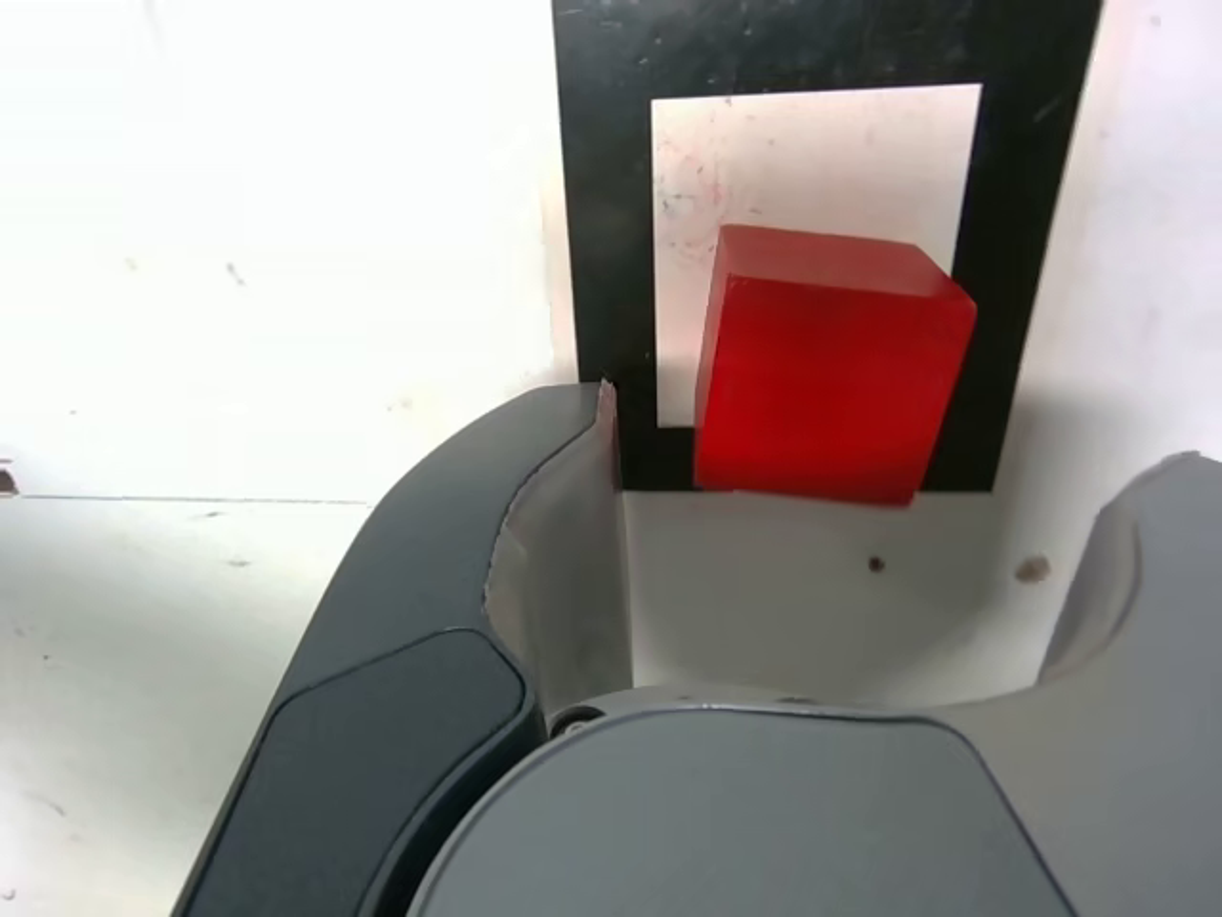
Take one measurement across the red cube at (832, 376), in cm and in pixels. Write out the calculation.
Real size ≈ 5.1 cm
Opposite edges: (820, 497), (847, 237)
Size in pixels = √((847 - 820)² + (497 - 237)²) = 261 px
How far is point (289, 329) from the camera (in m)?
0.17
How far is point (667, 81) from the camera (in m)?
0.14
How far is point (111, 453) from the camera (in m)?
0.20
